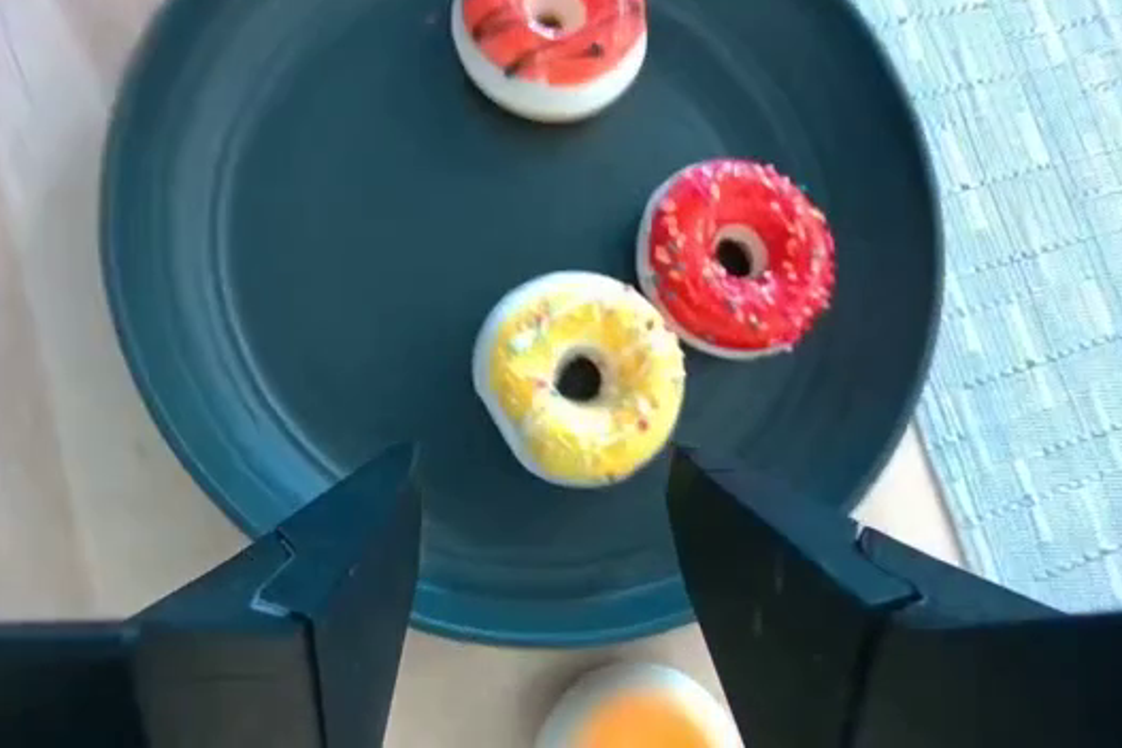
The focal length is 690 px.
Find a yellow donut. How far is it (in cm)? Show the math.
Pixel: (575, 346)
Opposite edges: (528, 281), (636, 467)
Apparent size = √((636 - 528)² + (467 - 281)²) = 215 px
Real size ≈ 4.8 cm
Distance from the camera = focal length × real size / apparent size = 690 × 4.8 / 215 = 15.4 cm
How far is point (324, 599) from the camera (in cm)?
6.0
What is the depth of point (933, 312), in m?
0.17
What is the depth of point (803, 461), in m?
0.17
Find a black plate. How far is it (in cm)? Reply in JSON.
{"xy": [339, 203], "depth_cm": 16.8}
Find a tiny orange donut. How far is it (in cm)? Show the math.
Pixel: (548, 35)
Opposite edges: (458, 51), (644, 51)
Apparent size = 644 - 458 = 186 px
Real size ≈ 4.6 cm
Distance from the camera = focal length × real size / apparent size = 690 × 4.6 / 186 = 17.1 cm
